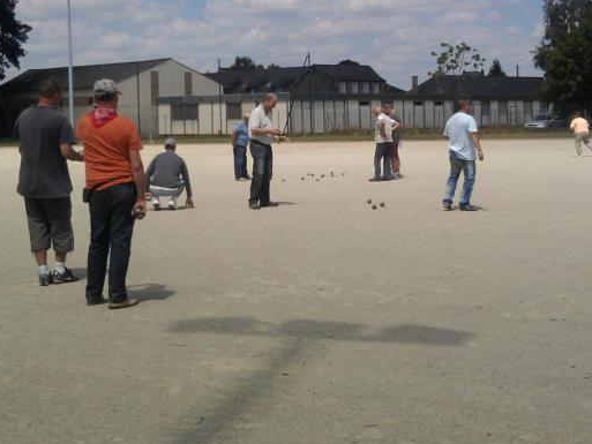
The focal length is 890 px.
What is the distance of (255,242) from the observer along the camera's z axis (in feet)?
35.1

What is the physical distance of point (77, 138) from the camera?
8512 millimetres

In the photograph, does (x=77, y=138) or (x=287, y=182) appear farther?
(x=287, y=182)

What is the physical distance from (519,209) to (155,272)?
6.95 metres

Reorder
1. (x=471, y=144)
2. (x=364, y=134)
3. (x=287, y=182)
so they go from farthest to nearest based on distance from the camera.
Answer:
(x=364, y=134), (x=287, y=182), (x=471, y=144)

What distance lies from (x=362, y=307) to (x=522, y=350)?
5.15 ft

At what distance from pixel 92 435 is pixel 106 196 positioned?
10.5ft

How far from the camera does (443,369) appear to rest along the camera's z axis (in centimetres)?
555

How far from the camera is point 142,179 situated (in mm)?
7473

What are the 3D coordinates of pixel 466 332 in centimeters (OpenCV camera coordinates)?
(121, 78, 641)

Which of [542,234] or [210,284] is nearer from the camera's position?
[210,284]

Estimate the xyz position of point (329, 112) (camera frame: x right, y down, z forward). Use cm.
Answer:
(262, -860, 6921)

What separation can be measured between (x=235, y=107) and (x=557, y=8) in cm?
3184

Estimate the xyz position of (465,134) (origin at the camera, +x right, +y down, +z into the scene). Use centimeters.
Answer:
(256, -133, 1342)

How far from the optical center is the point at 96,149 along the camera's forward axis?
7367 millimetres

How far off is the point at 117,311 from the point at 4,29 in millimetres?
72121

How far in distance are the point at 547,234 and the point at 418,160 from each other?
59.3 feet

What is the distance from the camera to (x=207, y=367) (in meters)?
5.63

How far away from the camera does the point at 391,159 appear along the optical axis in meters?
20.8

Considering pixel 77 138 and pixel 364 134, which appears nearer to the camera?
pixel 77 138

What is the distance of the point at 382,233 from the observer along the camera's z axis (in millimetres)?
11340

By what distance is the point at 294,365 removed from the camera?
18.5 feet

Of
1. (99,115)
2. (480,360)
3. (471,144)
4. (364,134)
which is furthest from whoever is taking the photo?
(364,134)
